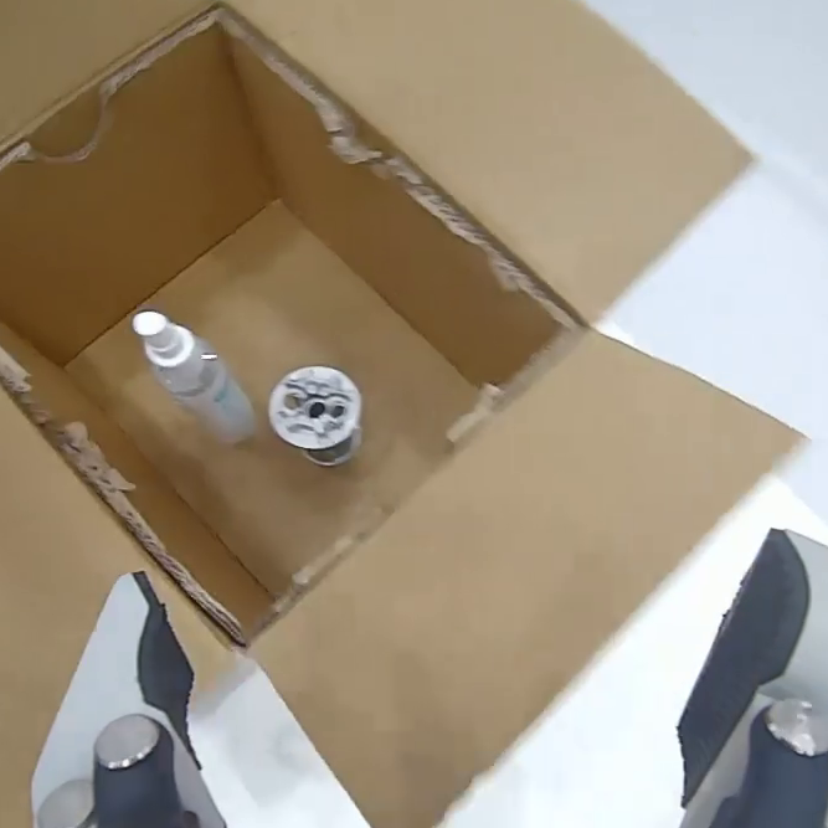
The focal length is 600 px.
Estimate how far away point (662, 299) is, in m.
1.22
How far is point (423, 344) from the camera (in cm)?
45.4
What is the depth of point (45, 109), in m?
0.31
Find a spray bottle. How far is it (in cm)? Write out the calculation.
Location: (196, 378)
Opposite edges: (169, 394), (218, 355)
Apparent size = √((218 − 169)² + (394 − 355)²) = 63 px
True size ≈ 3.7 cm
Distance from the camera = focal length × true size ÷ apparent size = 600 × 3.7 ÷ 63 = 35.2 cm
